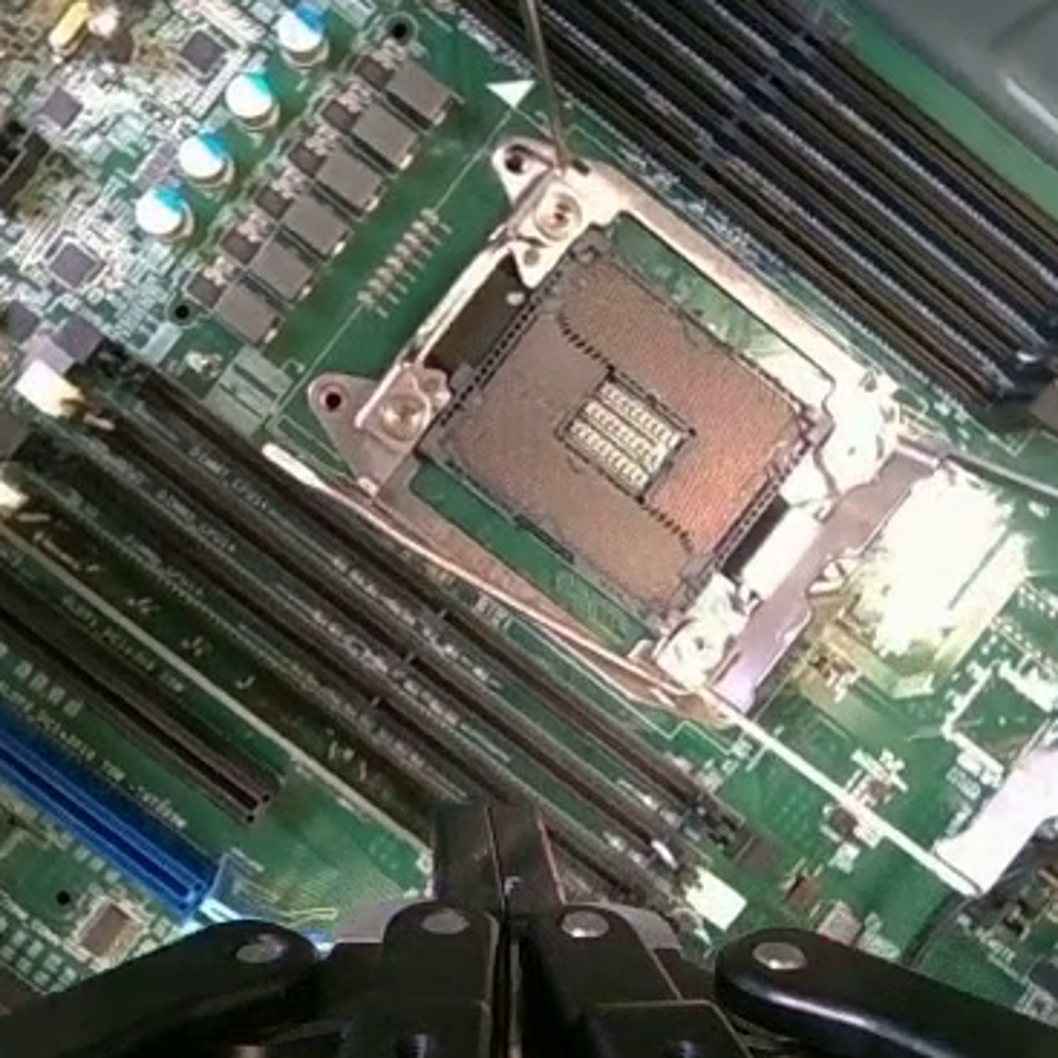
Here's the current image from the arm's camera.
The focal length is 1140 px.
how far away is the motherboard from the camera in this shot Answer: 213 mm
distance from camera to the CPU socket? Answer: 215 mm
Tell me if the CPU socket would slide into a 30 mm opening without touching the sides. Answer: no
